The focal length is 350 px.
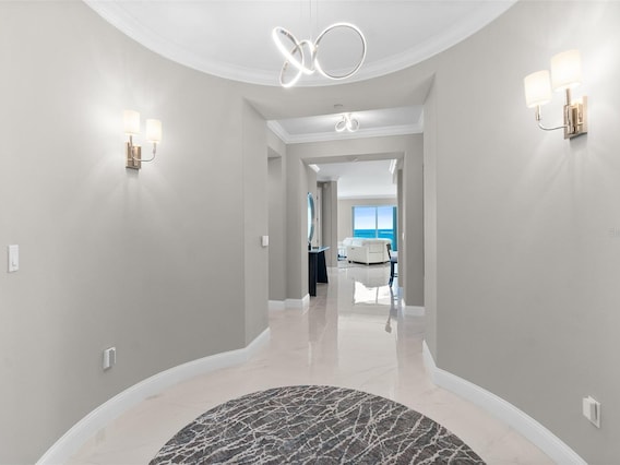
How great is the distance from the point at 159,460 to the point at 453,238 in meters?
2.49

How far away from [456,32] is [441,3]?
1.14 ft

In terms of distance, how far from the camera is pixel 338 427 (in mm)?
2294

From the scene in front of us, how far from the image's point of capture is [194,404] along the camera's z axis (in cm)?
254

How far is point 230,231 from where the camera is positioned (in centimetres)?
328

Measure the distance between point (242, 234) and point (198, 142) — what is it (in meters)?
0.94

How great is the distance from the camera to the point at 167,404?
99.4 inches

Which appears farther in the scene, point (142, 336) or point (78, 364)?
point (142, 336)

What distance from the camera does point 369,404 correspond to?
2.58m

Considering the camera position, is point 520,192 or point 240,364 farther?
point 240,364

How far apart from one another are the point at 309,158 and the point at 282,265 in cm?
181

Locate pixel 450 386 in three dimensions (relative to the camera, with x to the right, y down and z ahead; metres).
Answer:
(1.12, 1.23, 2.80)

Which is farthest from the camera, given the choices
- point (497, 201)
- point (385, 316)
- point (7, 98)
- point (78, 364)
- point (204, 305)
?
point (385, 316)

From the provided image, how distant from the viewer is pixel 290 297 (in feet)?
18.5

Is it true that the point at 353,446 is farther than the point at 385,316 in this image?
No

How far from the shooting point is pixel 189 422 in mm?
2295

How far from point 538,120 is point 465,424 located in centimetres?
193

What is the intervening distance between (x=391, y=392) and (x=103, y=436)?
2055 mm

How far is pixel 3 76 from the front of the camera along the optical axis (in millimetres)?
1529

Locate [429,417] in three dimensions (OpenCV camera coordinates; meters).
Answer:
(0.82, 1.28, 2.42)

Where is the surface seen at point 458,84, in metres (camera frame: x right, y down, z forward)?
(1.14, -1.14, 2.69)

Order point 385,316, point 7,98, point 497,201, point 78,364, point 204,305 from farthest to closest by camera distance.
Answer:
point 385,316, point 204,305, point 497,201, point 78,364, point 7,98

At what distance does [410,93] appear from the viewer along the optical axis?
10.8ft
